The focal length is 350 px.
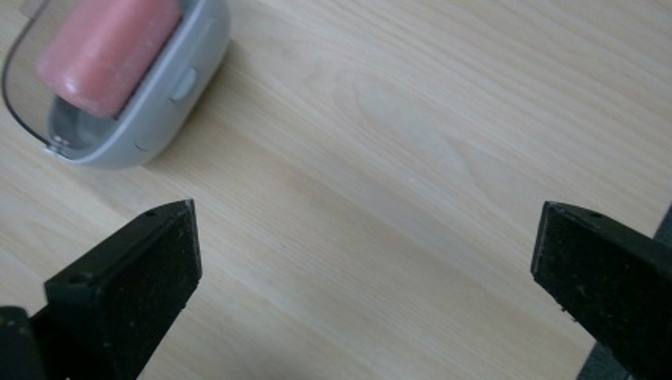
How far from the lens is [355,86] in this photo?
226 mm

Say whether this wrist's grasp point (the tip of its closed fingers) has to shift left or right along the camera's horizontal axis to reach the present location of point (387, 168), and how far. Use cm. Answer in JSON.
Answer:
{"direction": "right", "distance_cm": 2.4}

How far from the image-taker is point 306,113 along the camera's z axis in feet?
0.737

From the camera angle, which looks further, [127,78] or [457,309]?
[457,309]

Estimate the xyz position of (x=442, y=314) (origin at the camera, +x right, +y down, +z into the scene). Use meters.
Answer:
(0.067, 0.077, 0.213)

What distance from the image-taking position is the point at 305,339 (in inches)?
8.38

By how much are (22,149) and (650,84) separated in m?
0.412

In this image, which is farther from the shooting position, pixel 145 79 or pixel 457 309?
pixel 457 309

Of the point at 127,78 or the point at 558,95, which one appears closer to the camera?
the point at 127,78

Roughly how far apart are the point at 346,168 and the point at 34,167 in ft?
0.670

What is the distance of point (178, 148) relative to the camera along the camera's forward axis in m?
0.224

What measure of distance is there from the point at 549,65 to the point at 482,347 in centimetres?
18.6

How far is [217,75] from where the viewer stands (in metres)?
0.228

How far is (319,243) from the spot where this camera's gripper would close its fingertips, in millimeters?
110

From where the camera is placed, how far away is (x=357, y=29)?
0.751 ft

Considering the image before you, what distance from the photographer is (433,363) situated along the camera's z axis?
0.690 feet

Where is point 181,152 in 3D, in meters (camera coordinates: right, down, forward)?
(-0.100, -0.024, 0.224)

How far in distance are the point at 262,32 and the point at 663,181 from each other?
0.904 ft

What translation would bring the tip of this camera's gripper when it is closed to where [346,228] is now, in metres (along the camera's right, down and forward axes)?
(-0.002, 0.018, 0.106)

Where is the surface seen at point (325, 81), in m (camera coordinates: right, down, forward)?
(-0.006, -0.071, 0.226)

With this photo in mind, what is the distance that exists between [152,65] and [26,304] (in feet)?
0.574

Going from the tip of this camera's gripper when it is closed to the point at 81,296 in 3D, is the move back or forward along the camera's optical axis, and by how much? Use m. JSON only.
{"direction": "back", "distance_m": 0.057}

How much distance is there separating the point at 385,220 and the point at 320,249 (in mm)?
45

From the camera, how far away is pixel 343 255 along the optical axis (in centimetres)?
21.7

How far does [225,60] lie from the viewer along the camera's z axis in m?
0.229
